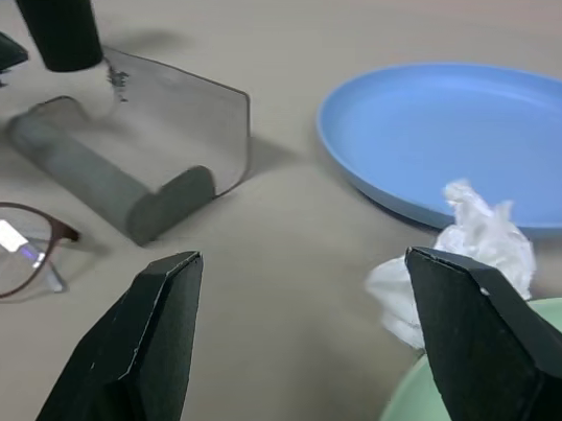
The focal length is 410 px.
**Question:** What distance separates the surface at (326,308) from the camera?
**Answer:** 179 mm

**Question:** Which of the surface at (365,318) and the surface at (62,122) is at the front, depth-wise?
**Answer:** the surface at (365,318)

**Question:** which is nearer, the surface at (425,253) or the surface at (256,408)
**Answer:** the surface at (425,253)

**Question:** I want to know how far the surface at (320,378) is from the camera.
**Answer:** 155 mm

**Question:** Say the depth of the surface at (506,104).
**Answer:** 307 mm

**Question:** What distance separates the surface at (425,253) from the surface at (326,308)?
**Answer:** 92 mm

